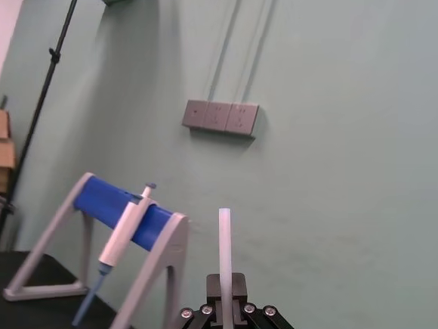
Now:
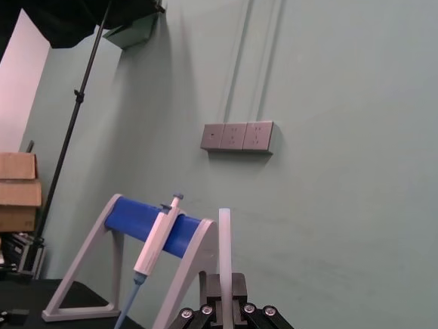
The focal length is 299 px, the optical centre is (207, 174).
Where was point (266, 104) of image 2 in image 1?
[254, 85]
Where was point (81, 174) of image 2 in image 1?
[57, 138]
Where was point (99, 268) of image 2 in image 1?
[72, 236]
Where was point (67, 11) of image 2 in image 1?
out of view
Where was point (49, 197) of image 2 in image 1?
[20, 163]
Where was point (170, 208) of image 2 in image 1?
[141, 198]
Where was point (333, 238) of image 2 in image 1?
[306, 231]
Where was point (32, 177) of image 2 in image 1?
[5, 136]
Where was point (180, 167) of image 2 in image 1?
[159, 142]
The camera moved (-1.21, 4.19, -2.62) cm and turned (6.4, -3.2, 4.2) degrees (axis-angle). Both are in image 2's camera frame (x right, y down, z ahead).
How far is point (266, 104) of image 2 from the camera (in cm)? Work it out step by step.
Match in image 1: (254, 85)
Lens distortion: small
With the camera's turn undone = (254, 85) rotated by (-6.4, 3.2, -4.2) degrees = (264, 116)
Shift in y = 116 - 104 = 12 px
Pixels from centre = 116 - 174 = -58 px
Depth = (focal length × move down - pixels from centre × move ahead) / shift = (299 × 4.19 - (-58) × (-2.62)) / 12 = (1252.81 - 151.96) / 12 = 1100.85 / 12 = 91.7 cm
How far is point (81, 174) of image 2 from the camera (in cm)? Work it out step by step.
Match in image 1: (57, 138)
Lens distortion: small
With the camera's turn undone = (57, 138) rotated by (-6.4, 3.2, -4.2) degrees = (77, 182)
Shift in y = 182 - 174 = 8 px, too small to triangulate
Depth ≈ 162.0 cm
